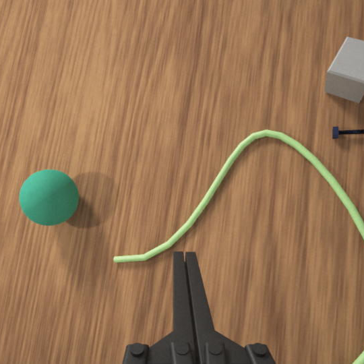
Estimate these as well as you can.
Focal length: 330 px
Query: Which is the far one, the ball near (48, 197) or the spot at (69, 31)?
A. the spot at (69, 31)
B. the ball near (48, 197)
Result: A
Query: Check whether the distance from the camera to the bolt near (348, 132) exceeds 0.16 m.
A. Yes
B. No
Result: A
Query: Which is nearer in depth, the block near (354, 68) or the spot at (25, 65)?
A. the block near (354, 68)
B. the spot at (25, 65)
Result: A
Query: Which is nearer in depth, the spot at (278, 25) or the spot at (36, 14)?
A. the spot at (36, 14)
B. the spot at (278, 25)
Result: B
